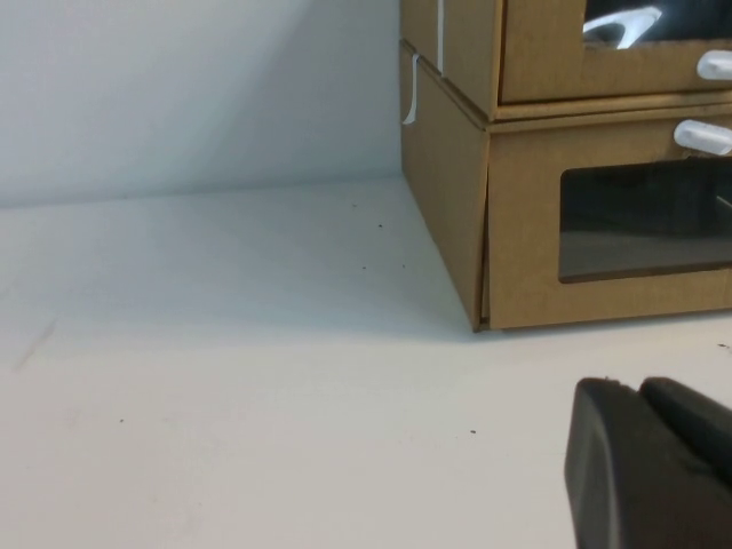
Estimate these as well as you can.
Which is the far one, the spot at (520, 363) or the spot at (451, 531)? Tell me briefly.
My answer is the spot at (520, 363).
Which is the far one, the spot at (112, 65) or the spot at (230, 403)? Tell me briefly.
My answer is the spot at (112, 65).
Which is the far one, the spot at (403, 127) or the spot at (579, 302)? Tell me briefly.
My answer is the spot at (403, 127).
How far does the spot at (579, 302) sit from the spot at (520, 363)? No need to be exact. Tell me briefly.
It comes to 6 cm.
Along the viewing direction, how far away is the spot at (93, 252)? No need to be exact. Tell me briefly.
That's 62 cm.
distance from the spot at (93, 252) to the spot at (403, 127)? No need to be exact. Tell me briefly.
About 33 cm.
